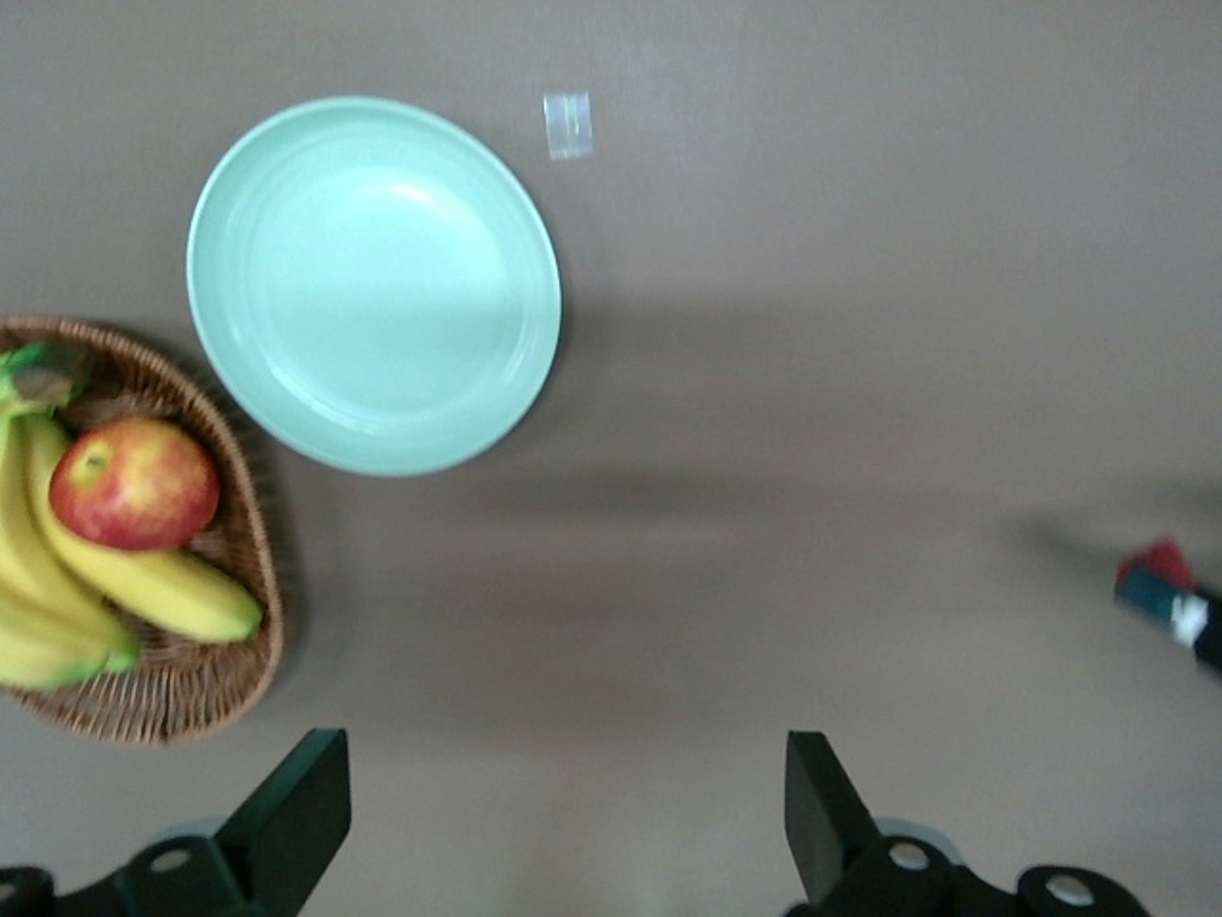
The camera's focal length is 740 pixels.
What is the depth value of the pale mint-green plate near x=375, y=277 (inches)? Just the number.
16.2

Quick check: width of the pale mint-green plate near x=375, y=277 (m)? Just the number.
0.198

